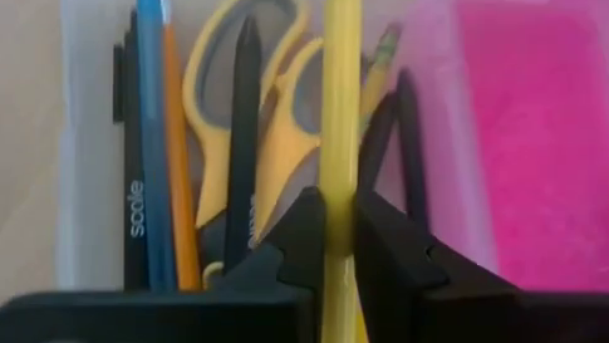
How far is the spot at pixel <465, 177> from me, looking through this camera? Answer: ~14.9 cm
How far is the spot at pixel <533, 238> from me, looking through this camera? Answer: ~19.5 cm
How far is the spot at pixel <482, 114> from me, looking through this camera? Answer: ~19.5 cm
